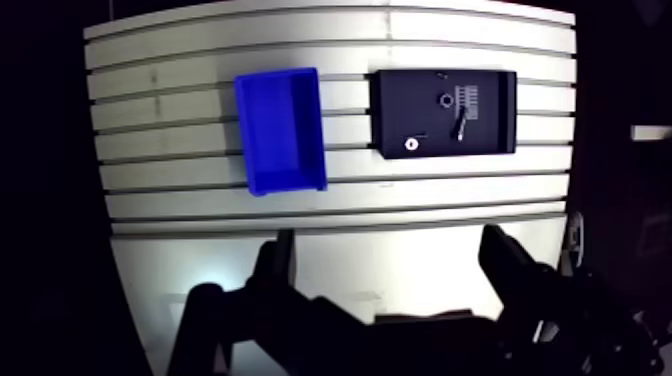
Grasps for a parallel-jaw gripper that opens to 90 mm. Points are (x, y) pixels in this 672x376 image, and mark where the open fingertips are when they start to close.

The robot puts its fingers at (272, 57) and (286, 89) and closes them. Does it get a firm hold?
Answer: Yes

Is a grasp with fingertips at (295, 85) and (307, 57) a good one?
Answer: Yes

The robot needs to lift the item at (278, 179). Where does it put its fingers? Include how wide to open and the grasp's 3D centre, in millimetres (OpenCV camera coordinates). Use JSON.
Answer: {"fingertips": [[234, 148], [267, 139]], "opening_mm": 46, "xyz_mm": [-94, -64, 505]}

